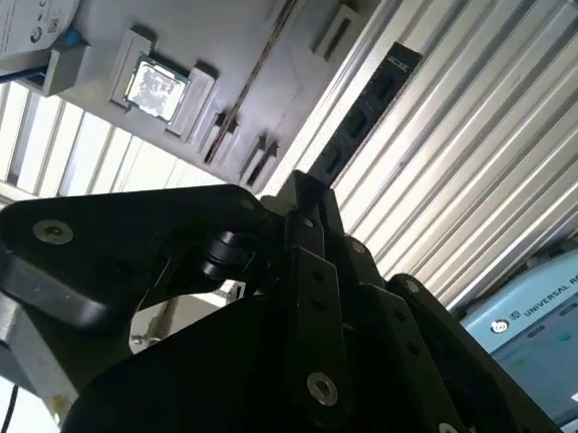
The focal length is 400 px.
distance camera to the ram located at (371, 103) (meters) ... 0.137
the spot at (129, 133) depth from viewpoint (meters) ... 0.312
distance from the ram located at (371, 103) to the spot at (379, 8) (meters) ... 0.170
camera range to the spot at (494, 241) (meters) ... 0.364
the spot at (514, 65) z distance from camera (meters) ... 0.286
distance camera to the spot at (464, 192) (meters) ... 0.339
